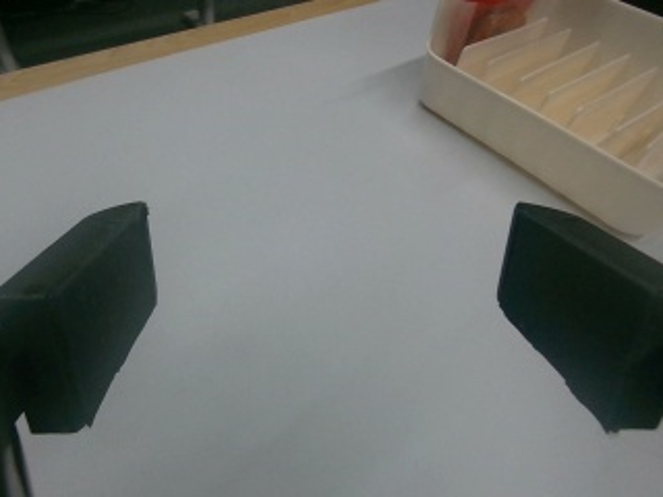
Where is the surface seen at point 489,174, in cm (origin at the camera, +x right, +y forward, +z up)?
(12.3, 36.1, 5.8)

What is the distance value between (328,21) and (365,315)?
389mm

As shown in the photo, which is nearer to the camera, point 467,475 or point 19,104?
point 467,475

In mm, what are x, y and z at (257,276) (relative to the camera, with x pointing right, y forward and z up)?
(-44, 264, -16)

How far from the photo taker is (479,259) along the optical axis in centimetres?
30.0

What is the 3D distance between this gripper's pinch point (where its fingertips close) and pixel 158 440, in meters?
0.147

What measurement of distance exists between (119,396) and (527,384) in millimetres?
208

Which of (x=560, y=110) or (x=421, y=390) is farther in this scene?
(x=560, y=110)

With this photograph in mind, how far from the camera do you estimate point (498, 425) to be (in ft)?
0.747

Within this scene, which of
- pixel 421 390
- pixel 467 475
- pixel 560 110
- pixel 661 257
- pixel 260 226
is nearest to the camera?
pixel 467 475

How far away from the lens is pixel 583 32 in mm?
405

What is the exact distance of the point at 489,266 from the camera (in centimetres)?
29.8

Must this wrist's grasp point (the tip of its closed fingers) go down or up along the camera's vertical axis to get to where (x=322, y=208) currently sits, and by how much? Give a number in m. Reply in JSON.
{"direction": "up", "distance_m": 0.023}

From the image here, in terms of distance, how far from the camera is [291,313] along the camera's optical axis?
0.822ft

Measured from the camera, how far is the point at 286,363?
23.1 cm

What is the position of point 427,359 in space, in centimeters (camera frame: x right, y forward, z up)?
(5.1, 24.6, -6.0)

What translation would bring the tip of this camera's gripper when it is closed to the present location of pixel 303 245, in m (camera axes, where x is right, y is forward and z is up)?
(-0.015, 0.178, -0.003)

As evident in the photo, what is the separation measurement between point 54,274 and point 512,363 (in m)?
0.241

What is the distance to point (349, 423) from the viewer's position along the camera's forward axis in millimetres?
216

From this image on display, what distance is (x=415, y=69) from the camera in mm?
460

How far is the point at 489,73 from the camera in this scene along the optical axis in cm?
36.2

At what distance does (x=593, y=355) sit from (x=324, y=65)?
0.413 m

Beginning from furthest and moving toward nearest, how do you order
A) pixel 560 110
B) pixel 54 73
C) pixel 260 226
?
pixel 54 73 → pixel 560 110 → pixel 260 226

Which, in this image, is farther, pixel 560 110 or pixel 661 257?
pixel 560 110

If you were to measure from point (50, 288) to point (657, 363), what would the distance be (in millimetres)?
95

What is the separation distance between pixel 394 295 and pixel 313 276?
1.94 inches

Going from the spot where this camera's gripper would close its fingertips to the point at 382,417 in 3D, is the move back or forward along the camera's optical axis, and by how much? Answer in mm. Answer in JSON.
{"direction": "forward", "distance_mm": 113}
